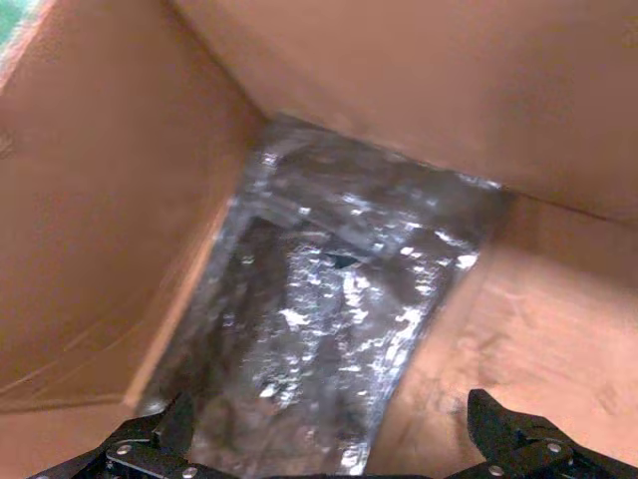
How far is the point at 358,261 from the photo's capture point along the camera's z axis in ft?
0.773

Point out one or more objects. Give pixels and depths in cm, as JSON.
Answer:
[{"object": "bagged card", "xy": [335, 449], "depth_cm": 21.4}]

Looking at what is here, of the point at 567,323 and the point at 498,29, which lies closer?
the point at 498,29

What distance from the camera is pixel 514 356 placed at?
0.684 ft

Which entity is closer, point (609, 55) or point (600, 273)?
point (609, 55)

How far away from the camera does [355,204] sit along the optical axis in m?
0.249

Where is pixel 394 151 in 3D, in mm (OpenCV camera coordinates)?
(50, -56, 252)

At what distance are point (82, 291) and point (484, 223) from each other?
233 millimetres

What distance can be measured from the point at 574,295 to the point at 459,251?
63 mm

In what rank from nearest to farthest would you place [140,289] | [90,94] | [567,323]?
[90,94], [567,323], [140,289]

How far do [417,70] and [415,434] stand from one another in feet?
0.607

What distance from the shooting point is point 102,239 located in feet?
0.709

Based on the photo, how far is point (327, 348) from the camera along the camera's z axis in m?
0.228

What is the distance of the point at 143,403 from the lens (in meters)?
0.266

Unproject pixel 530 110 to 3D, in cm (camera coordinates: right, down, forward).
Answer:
(8.8, -5.2, 15.8)

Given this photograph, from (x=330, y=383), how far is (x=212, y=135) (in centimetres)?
17.2

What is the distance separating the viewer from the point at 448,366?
21.7 centimetres

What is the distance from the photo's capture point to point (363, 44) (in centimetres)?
16.7
